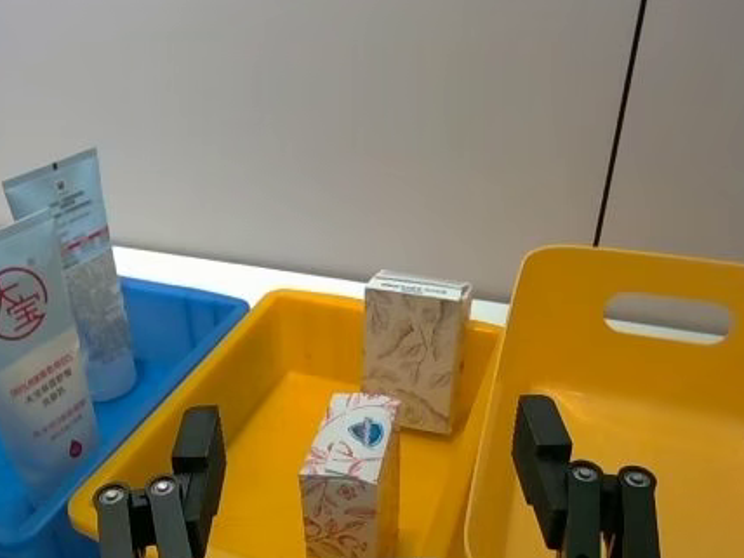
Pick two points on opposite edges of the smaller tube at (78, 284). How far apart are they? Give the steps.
Actual size ≈ 15.5 cm
Endpoints: (49, 165), (107, 400)
Size in pixels = √((107 - 49)² + (400 - 165)²) = 242 px
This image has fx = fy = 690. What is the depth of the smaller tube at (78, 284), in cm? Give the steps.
Distance = focal length · actual size / size in pixels = 690 · 15.5 / 242 = 44.2 cm
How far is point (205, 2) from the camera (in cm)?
52.1
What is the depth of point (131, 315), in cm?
50.5
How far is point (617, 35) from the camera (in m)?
0.444
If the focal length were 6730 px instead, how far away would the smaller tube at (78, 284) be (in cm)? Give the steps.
Distance = focal length · actual size / size in pixels = 6730 · 15.5 / 242 = 431.1 cm
